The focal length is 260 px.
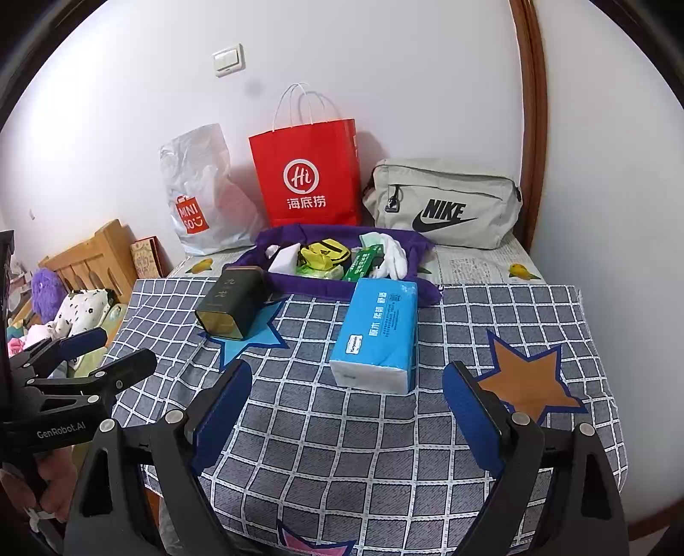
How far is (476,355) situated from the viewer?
32.3 cm

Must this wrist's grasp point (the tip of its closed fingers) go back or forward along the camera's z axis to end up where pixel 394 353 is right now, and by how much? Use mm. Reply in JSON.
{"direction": "forward", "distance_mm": 150}

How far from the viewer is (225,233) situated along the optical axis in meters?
0.586

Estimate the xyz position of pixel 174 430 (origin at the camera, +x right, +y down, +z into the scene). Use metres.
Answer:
(-0.053, 0.043, 0.060)

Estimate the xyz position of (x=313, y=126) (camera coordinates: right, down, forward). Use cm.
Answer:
(-7.1, -34.6, 47.5)

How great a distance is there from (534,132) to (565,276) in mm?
390

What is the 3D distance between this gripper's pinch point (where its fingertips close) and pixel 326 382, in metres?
0.208

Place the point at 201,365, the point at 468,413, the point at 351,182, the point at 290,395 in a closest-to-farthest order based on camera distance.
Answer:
the point at 468,413
the point at 290,395
the point at 201,365
the point at 351,182

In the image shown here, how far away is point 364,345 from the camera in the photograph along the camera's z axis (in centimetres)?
29.0

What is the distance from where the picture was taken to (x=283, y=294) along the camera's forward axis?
0.467 m

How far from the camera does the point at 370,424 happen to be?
0.884 ft

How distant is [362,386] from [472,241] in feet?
1.339

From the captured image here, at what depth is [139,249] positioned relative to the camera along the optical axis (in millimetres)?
801

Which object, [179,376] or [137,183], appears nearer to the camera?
[179,376]

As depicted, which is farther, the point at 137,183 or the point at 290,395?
the point at 137,183

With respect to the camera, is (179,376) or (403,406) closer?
(403,406)

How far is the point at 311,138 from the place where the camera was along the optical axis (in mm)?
491

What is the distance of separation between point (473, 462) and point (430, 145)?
67.8cm

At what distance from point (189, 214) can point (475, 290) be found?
0.640 meters

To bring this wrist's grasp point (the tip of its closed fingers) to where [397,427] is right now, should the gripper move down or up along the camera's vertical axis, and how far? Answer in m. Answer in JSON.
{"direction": "down", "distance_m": 0.114}

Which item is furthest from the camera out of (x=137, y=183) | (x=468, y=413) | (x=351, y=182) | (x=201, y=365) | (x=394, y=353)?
(x=137, y=183)

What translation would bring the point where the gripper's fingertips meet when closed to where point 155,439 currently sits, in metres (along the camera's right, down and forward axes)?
(-0.058, 0.008, -0.076)

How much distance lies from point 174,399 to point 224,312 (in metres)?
0.152

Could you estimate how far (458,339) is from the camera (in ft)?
1.144

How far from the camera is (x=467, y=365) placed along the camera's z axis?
0.312 m

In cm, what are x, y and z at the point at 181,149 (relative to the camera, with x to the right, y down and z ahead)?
(-36.5, -31.1, 42.9)

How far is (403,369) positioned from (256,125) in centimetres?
68.8
